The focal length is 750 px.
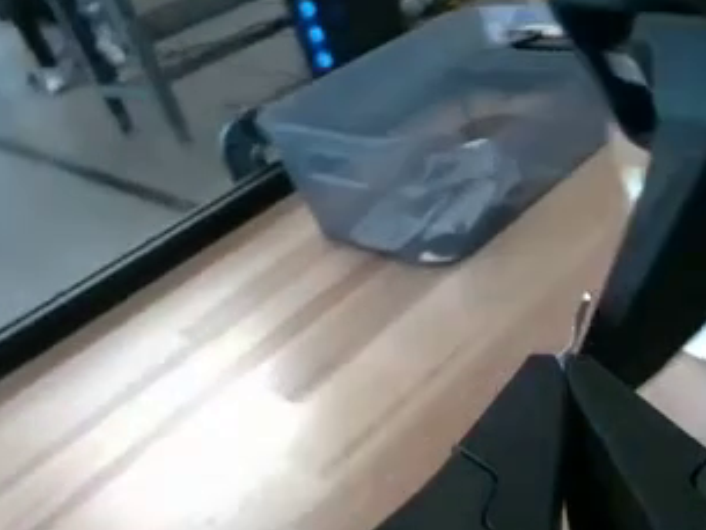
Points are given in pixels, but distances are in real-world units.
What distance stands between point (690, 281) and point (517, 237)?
0.279 m

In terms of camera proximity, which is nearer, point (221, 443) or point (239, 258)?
point (221, 443)

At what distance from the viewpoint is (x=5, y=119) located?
13.176 feet

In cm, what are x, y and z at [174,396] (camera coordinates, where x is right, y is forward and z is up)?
(-8.4, 38.7, -6.4)

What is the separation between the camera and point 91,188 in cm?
330.2

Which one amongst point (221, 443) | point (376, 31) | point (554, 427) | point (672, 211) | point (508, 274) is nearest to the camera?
point (554, 427)

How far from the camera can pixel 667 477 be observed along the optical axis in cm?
6.5

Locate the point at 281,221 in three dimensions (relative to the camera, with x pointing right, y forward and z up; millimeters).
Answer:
(-45, 524, 30)

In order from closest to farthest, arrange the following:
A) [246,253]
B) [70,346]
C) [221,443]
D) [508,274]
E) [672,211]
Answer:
[672,211], [221,443], [508,274], [70,346], [246,253]

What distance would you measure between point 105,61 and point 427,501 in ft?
13.106

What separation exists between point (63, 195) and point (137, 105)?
2.210ft

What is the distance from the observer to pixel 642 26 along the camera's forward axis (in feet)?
0.482

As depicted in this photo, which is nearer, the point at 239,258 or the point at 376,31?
the point at 239,258

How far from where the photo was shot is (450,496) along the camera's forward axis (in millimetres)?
65

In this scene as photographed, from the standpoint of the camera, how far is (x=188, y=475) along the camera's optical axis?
1.098 ft

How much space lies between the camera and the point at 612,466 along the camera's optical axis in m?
0.073

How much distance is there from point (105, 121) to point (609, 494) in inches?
160.39

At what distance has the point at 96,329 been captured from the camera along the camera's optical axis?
18.54 inches

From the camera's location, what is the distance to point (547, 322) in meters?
0.338

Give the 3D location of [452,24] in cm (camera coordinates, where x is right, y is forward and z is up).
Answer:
(8.0, 59.0, 19.1)

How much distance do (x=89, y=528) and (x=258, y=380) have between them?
0.093 metres

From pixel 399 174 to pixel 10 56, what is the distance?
13.030ft
